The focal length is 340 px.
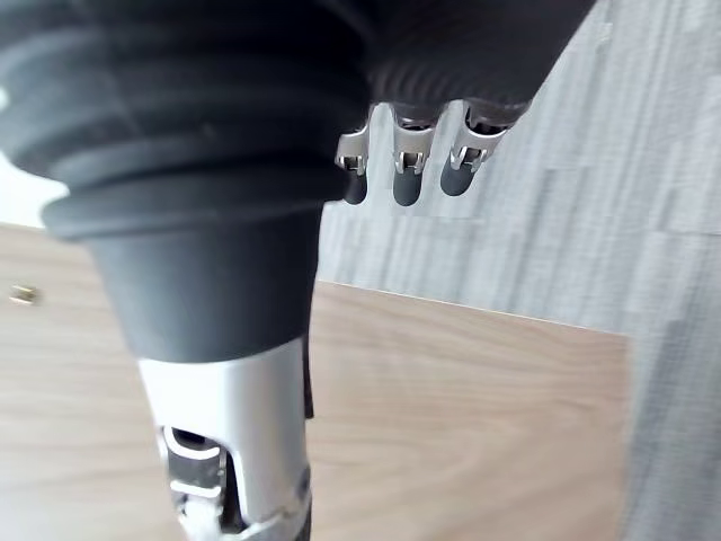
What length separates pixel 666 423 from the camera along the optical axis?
49.7 centimetres

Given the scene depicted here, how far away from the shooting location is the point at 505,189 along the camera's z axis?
29.90 inches

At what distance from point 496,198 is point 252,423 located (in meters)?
0.825

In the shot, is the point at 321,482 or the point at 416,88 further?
the point at 321,482

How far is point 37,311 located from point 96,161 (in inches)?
7.08

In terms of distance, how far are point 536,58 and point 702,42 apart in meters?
0.751

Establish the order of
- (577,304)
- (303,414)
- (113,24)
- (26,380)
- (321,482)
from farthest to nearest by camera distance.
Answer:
(577,304), (321,482), (26,380), (303,414), (113,24)

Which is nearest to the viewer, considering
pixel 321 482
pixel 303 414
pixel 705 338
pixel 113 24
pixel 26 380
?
pixel 113 24

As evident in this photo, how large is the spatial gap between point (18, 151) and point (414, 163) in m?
0.146

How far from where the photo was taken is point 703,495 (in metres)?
0.451

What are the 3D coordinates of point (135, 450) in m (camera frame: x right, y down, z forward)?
(-0.122, 0.094, 0.191)

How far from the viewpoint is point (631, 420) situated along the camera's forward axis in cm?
53.3

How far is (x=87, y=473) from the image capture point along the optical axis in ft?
0.586

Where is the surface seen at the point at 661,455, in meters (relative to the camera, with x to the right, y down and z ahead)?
(0.464, 0.257, 0.496)

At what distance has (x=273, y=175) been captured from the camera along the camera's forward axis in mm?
49

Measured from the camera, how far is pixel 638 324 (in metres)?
0.541

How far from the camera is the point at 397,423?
0.277 meters

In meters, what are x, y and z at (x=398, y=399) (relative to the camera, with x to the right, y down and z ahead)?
(0.039, 0.095, 0.278)

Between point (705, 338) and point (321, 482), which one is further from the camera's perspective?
point (705, 338)

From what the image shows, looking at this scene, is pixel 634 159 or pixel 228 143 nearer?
pixel 228 143

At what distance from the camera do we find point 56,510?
17.0 centimetres

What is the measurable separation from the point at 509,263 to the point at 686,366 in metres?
0.330
